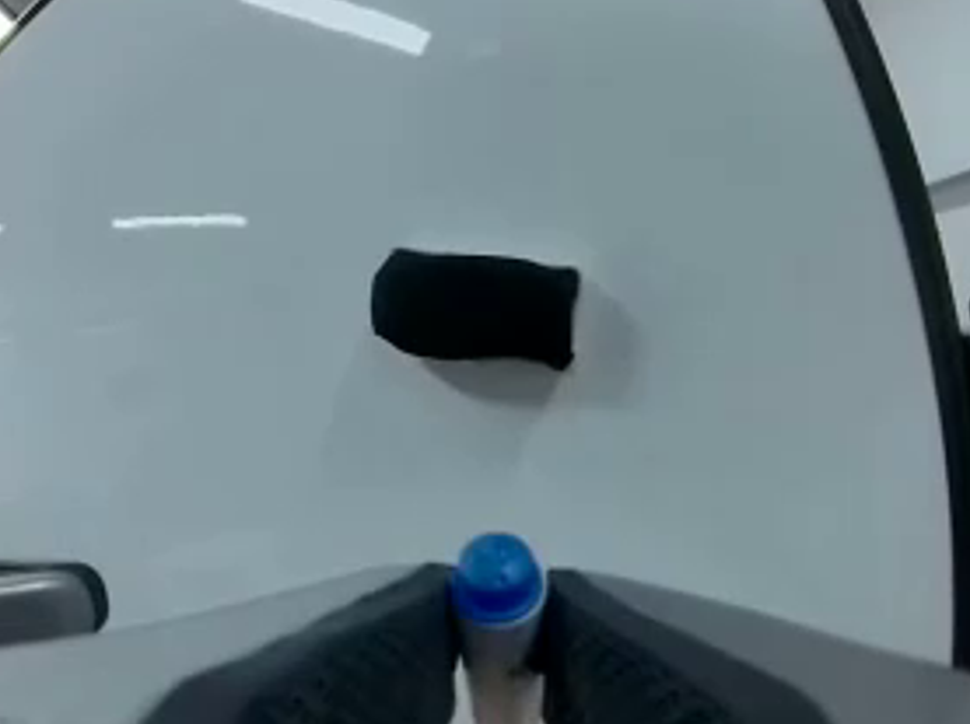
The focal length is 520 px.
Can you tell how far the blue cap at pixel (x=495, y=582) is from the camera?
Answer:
I'd estimate 96 mm.
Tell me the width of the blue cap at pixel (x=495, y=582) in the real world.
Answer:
About 17 mm.
